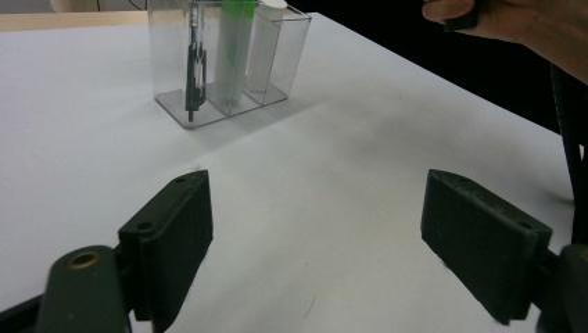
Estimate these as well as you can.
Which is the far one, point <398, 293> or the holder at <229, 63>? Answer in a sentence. Of point <398, 293> and the holder at <229, 63>, the more distant from the viewpoint is the holder at <229, 63>.
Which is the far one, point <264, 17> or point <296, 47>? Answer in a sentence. Of point <264, 17> and point <296, 47>, the more distant from the viewpoint is point <296, 47>.
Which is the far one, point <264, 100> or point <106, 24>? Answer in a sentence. Of point <264, 100> and point <106, 24>, the more distant from the viewpoint is point <106, 24>.
